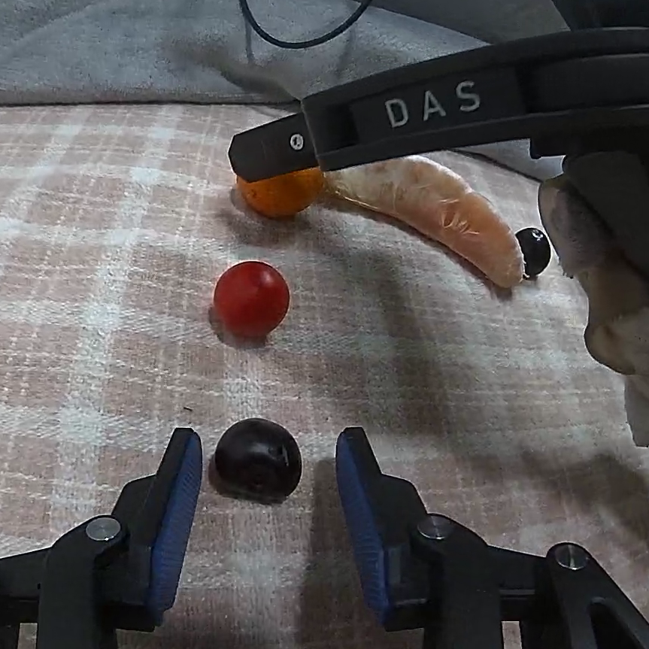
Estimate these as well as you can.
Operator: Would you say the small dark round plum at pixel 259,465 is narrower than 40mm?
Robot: yes
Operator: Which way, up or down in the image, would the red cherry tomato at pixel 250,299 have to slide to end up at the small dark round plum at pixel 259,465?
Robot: down
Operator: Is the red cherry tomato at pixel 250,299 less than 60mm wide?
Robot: yes
